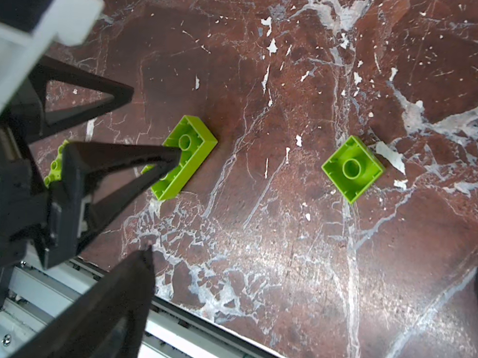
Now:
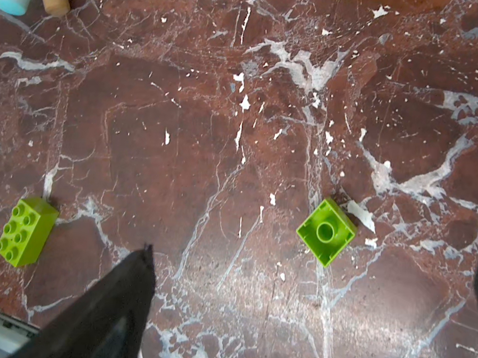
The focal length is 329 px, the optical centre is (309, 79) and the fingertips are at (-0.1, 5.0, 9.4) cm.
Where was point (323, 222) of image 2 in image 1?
[349, 159]
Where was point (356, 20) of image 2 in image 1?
out of view
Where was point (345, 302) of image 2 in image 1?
[372, 244]
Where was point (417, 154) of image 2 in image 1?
[452, 92]
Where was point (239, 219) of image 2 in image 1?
[265, 161]
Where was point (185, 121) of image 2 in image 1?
[214, 66]
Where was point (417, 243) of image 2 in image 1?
[450, 185]
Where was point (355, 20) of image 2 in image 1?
out of view
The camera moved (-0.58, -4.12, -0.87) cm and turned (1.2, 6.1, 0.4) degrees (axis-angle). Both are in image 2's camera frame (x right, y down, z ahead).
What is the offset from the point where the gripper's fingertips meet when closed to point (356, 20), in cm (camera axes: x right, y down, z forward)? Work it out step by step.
Same point in image 1: out of view, so can't triangulate
Depth ≈ 29.0 cm
Right of the camera ≈ 4.2 cm
Down from the camera ≈ -4.9 cm
From the fingertips = (right, down, depth) − fingertips = (4.2, -4.9, 29.0) − (-0.1, 5.0, 9.4) = (4.3, -9.9, 19.6) cm
Between the fingers? no
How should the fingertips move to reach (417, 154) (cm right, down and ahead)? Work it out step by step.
Same point in image 1: (452, 92)
Lens distortion: small, but non-square pixels can throw off triangulation
Depth ≈ 25.6 cm
Right of the camera ≈ 8.4 cm
Down from the camera ≈ 5.5 cm
From the fingertips = (right, down, depth) − fingertips = (8.4, 5.5, 25.6) − (-0.1, 5.0, 9.4) = (8.5, 0.5, 16.2) cm
Between the fingers? no
